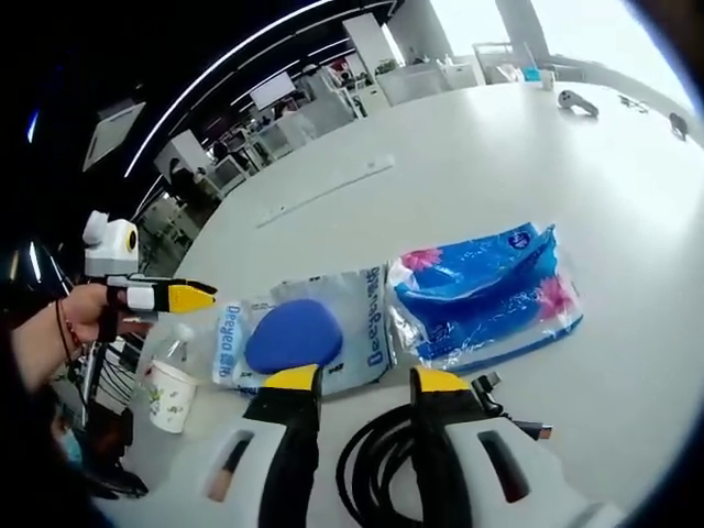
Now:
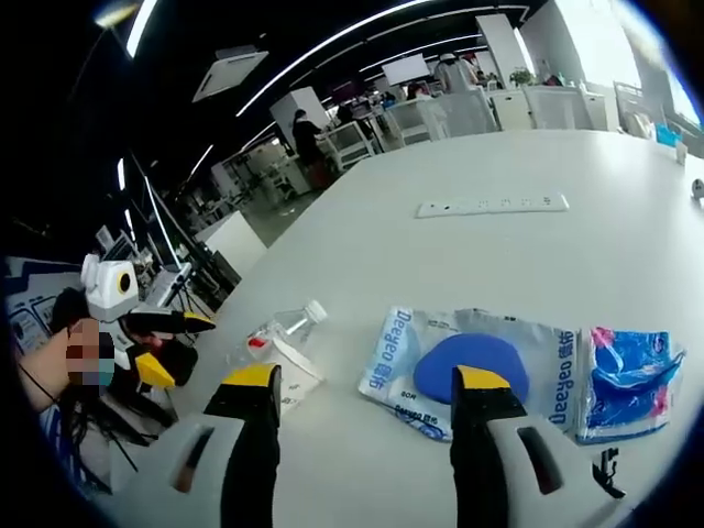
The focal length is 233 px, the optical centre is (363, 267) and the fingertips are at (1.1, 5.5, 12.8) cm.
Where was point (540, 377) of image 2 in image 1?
[353, 323]
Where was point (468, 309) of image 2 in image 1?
[278, 285]
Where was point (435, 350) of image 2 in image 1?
[258, 329]
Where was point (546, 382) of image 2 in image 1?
[359, 325]
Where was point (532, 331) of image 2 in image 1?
[337, 281]
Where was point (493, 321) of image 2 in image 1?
[301, 286]
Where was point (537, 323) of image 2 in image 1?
[340, 273]
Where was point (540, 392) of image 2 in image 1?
[356, 337]
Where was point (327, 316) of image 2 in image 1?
[193, 332]
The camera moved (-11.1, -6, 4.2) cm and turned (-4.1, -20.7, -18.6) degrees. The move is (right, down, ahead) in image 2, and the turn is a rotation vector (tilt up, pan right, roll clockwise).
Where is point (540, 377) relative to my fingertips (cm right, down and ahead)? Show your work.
Match in image 1: (353, 323)
Lens distortion: too large to triangulate
Depth ≈ 14.3 cm
Right of the camera ≈ 15.7 cm
Down from the camera ≈ 9.7 cm
Offset = (right, down, depth) - fingertips = (15.7, 9.7, 14.3) - (1.1, 5.5, 12.8) = (14.6, 4.2, 1.5) cm
Between the fingers? no
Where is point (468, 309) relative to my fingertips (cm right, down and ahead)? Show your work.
Match in image 1: (278, 285)
Lens distortion: too large to triangulate
Depth ≈ 22.7 cm
Right of the camera ≈ 11.2 cm
Down from the camera ≈ 4.4 cm
Offset = (right, down, depth) - fingertips = (11.2, 4.4, 22.7) - (1.1, 5.5, 12.8) = (10.1, -1.1, 9.9) cm
Between the fingers? no
